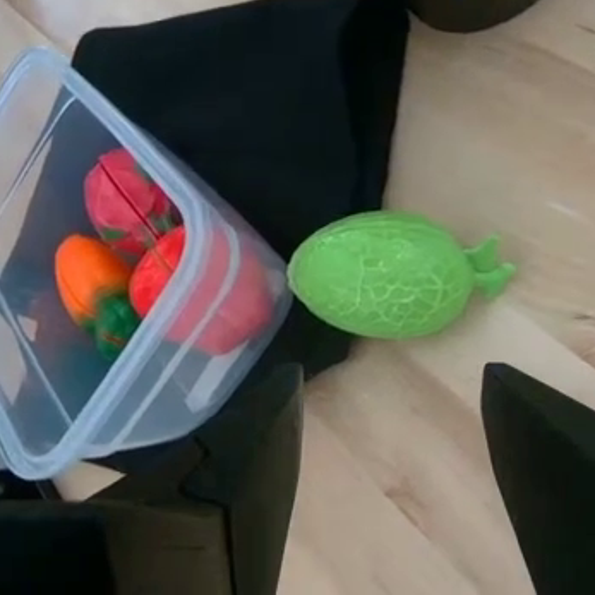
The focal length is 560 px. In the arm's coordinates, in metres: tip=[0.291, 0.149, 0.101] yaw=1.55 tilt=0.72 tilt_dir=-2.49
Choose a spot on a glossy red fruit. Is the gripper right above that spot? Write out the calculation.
Glossy red fruit: at (237, 323)
Where the gripper would land: (527, 390)
Error right in the picture ≈ -0.102 m
Error up in the picture ≈ 0.026 m
Picture right, in the arm's axes = (cos(yaw), sin(yaw)) = (cos(1.55), sin(1.55)) = (0.021, 1.000)
Picture up, in the arm's axes = (-sin(yaw), cos(yaw)) = (-1.000, 0.021)
Move = error right × picture right + error up × picture up = -0.102 × (0.021, 1.000) + 0.026 × (-1.000, 0.021) = (-0.028, -0.101) m
Goal = tip + move = (0.291, 0.149) + (-0.028, -0.101) = (0.263, 0.048) m
Distance to move = √((-0.028)² + (-0.101)²) = 0.105 m
Lined up (within 0.02 m)? 0.105 ≥ 0.02, so no
